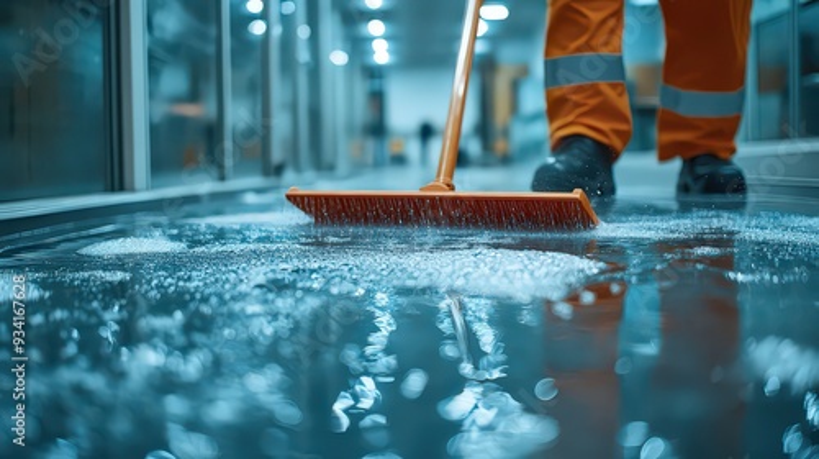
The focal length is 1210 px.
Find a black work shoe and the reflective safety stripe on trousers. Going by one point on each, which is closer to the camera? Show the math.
Black work shoe: at (577, 168), depth ≈ 260.2 cm
Reflective safety stripe on trousers: at (701, 102), depth ≈ 300.6 cm
Compare the depths: 260.2 < 300.6
Answer: black work shoe
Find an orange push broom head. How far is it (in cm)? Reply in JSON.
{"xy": [447, 209], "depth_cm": 208.0}
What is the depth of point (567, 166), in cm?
259.1
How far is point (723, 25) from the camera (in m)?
2.829
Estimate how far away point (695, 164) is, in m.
3.141
